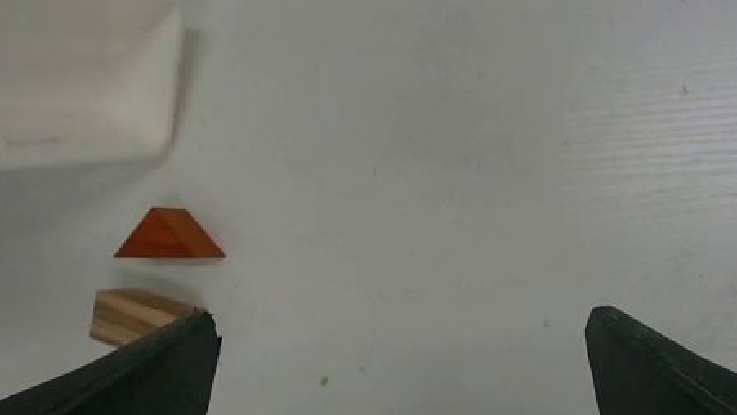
(1) gap between jaw tips and the long white plastic tray @ (30,67)? A rough figure will do.
Solution: About 36 cm.
